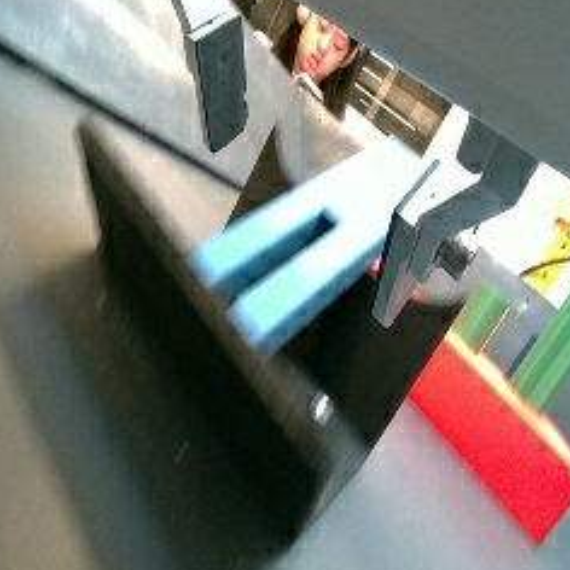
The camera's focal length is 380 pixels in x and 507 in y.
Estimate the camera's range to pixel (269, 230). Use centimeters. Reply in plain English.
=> It's about 15.7 centimeters away.
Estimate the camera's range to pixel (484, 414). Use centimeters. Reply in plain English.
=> It's about 28.9 centimeters away.
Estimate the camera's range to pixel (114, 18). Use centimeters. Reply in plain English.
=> It's about 32.4 centimeters away.
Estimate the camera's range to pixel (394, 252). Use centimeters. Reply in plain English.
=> It's about 11.4 centimeters away.
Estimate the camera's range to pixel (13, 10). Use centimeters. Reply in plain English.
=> It's about 24.9 centimeters away.
